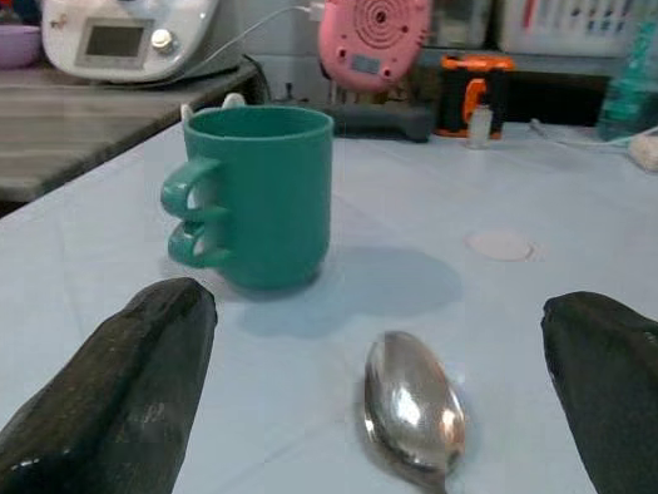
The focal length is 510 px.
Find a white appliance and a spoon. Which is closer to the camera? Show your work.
White appliance: pixel (123, 31), depth ≈ 79.3 cm
Spoon: pixel (412, 410), depth ≈ 19.9 cm
Comparison: 19.9 < 79.3
Closer: spoon
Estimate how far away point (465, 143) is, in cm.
59.6
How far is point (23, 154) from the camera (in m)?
0.514
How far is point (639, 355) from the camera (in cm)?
7.1
